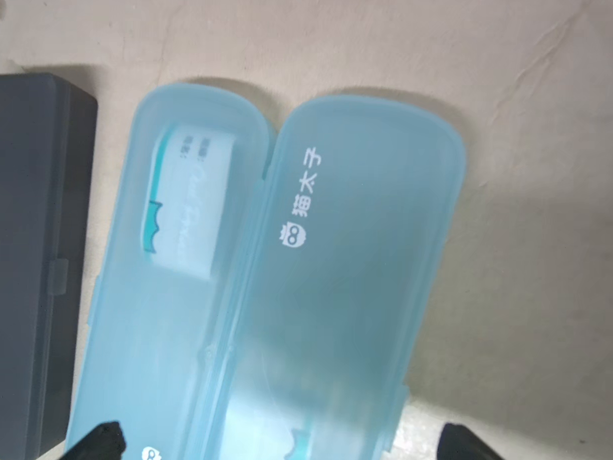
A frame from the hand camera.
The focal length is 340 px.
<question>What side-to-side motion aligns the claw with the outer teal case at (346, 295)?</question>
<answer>1.0 in to the right</answer>
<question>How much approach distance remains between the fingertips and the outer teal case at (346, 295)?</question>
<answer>2.1 in</answer>
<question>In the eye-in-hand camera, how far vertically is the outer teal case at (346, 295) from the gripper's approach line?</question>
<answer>0.5 in up</answer>
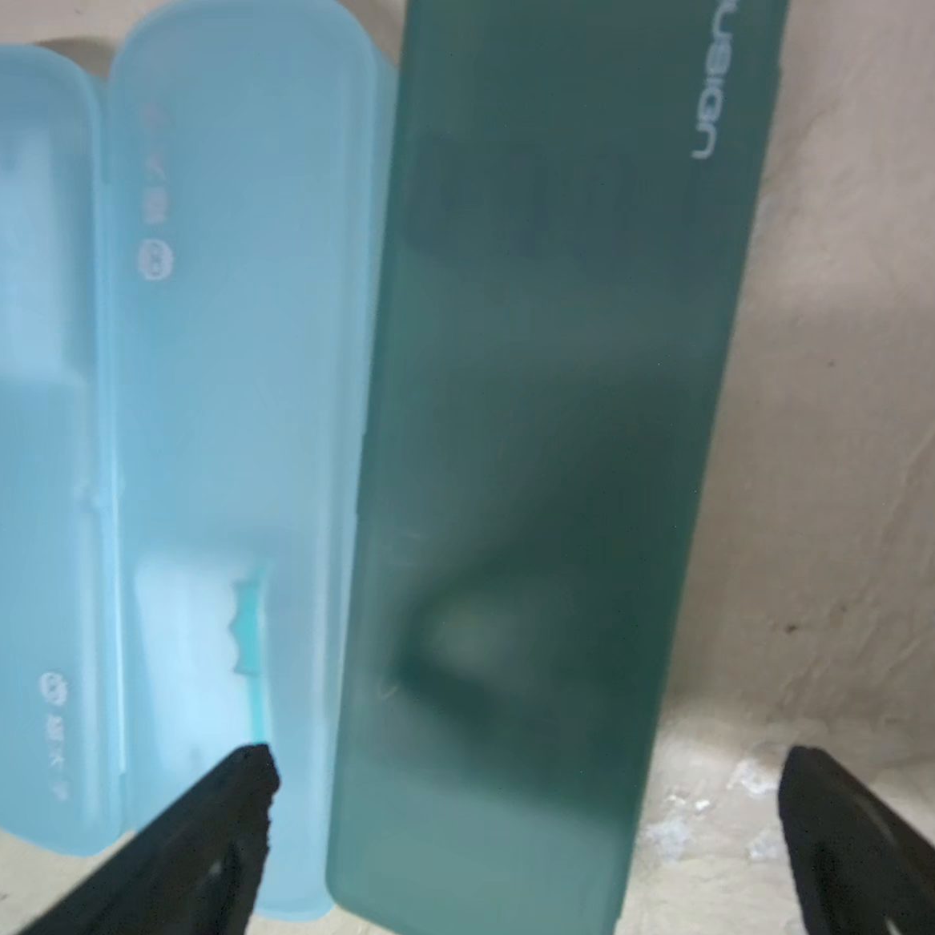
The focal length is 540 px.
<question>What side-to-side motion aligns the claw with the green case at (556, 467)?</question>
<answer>0.2 in to the right</answer>
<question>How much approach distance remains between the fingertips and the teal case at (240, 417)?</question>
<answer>2.5 in</answer>
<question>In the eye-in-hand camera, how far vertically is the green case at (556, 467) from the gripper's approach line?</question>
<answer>1.6 in up</answer>
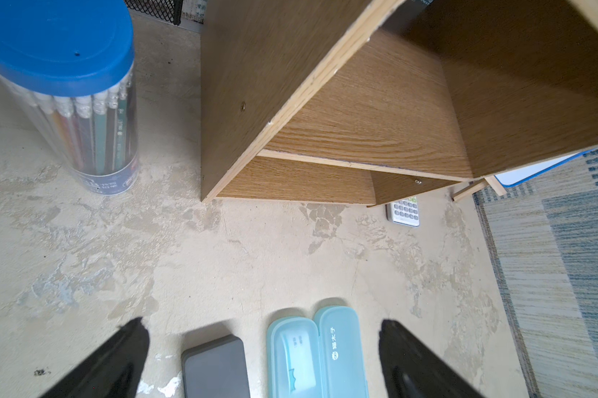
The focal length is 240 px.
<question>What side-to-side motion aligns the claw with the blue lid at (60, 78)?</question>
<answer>3.7 in to the left</answer>
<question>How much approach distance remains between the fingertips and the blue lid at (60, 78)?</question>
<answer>2.4 in</answer>
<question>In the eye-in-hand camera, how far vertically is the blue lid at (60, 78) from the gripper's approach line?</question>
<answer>3.2 in up</answer>
